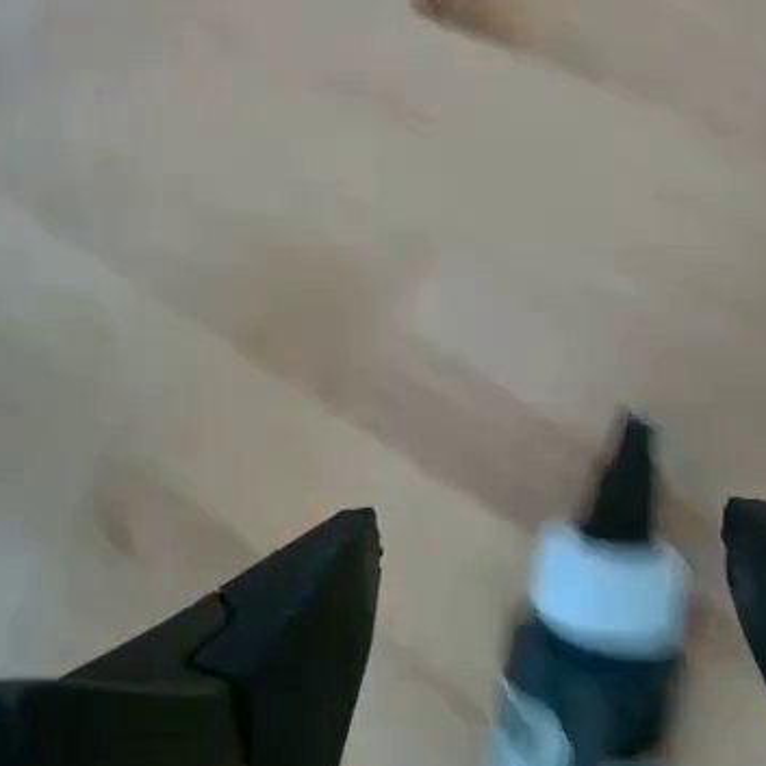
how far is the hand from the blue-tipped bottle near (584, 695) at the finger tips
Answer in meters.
0.037 meters.
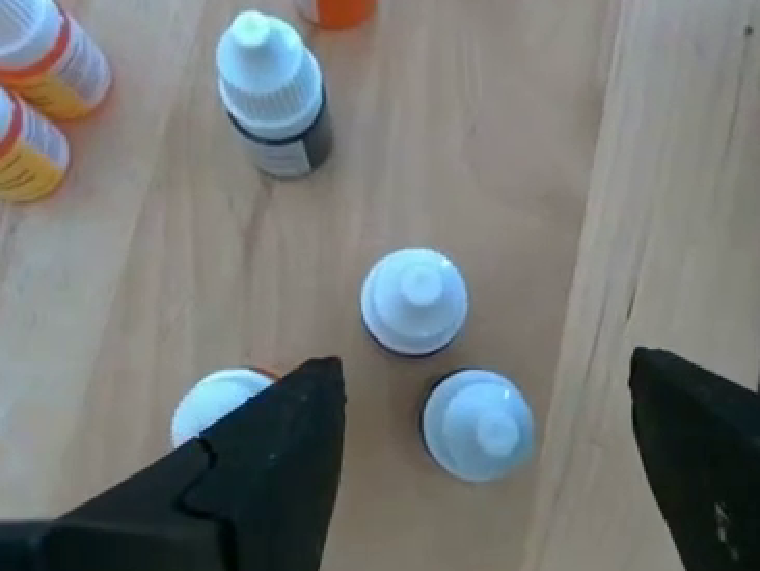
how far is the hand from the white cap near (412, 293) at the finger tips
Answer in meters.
0.020 meters.
